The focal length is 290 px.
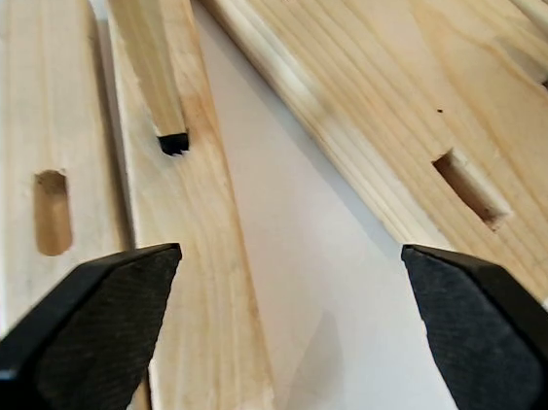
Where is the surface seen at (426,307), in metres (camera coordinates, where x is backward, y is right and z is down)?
(-0.079, 0.043, 0.029)

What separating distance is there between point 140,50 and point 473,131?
141 mm

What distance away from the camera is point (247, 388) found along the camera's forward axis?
0.307ft

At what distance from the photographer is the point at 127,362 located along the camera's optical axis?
67mm

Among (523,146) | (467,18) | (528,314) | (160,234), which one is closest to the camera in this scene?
(528,314)

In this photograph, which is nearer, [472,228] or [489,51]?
[472,228]

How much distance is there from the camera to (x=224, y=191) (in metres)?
0.123

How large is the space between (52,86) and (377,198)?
15.0cm

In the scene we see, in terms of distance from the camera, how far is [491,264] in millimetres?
66

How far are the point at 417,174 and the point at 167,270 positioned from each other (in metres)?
0.106

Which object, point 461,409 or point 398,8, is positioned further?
point 398,8

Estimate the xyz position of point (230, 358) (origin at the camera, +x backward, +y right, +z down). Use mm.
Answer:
(-97, -15, 53)

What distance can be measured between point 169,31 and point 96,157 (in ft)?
0.240

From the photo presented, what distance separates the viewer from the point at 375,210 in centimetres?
14.1

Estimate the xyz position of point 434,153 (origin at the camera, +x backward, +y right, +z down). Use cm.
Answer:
(-13.2, 7.2, -2.3)

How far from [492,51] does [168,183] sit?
18.3 centimetres

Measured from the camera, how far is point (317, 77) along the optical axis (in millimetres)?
144

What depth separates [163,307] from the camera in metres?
0.084

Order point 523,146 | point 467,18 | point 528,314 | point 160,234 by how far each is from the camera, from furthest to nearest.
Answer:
point 467,18 > point 523,146 > point 160,234 > point 528,314

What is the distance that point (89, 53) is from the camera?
14.4 cm

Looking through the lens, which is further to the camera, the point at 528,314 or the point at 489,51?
the point at 489,51

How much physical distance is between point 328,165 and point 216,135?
0.060m

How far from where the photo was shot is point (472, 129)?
0.458 ft
